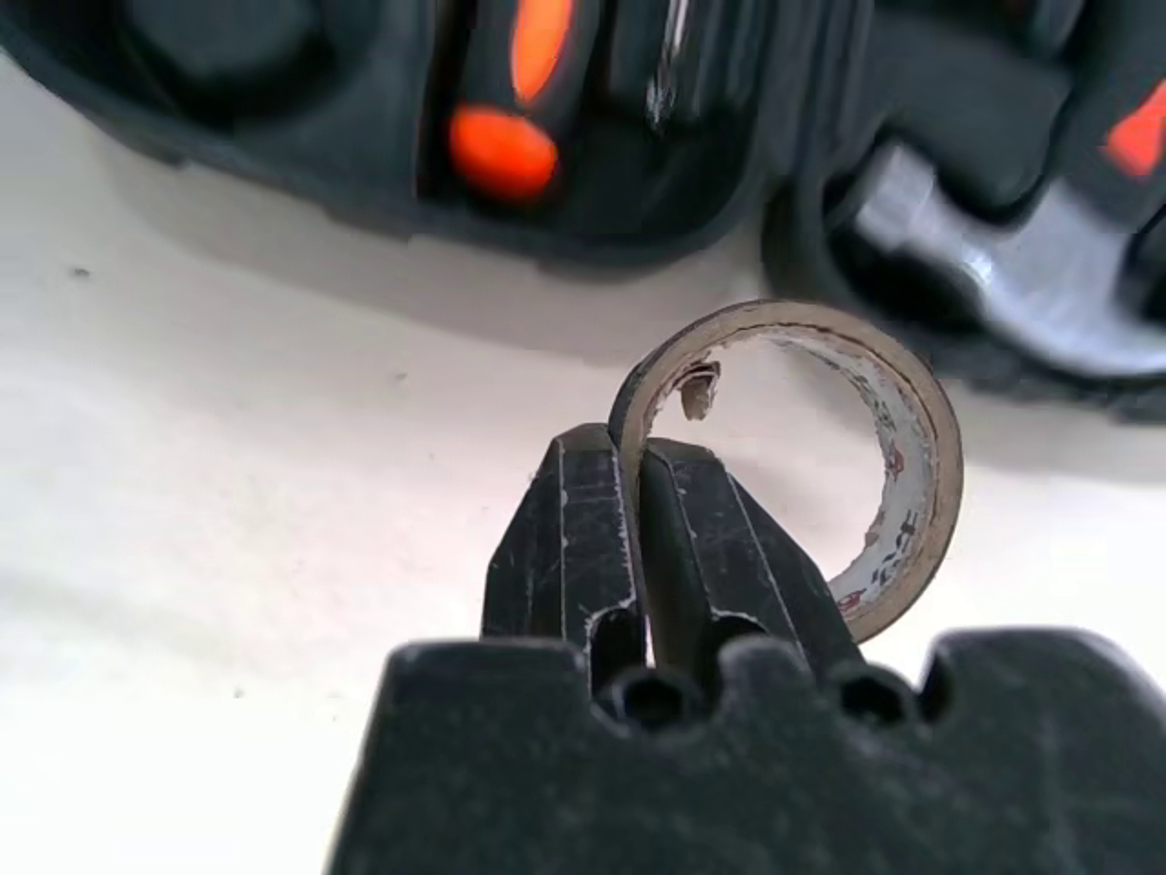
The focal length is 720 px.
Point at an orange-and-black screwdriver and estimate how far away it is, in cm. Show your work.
Position in the image: (532, 46)
Opposite edges: (464, 80), (578, 105)
Size in pixels = √((578 - 464)² + (105 - 80)²) = 117 px
Physical size ≈ 2.2 cm
Distance = focal length × physical size / size in pixels = 720 × 2.2 / 117 = 13.5 cm
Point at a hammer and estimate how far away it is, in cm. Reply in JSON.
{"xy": [1043, 277], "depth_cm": 15.5}
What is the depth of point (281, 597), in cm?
14.0
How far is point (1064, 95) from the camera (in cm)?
15.4
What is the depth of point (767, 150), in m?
0.14
